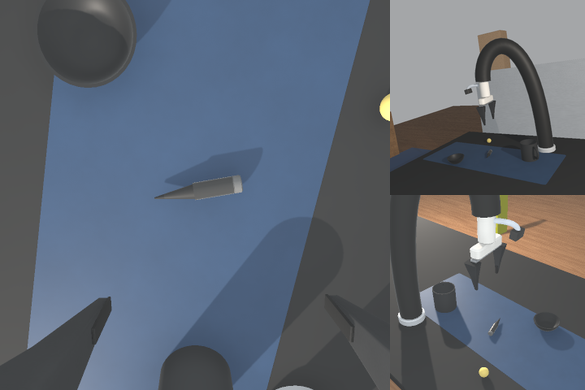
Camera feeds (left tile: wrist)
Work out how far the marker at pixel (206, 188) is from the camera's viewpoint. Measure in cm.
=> 31.3 centimeters
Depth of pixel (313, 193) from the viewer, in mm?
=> 331 millimeters
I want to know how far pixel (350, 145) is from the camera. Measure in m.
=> 0.323 meters
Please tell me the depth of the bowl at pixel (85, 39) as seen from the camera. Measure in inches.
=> 11.7 inches
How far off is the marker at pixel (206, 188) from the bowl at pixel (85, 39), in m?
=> 0.175 meters
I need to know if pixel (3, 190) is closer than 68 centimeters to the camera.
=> yes
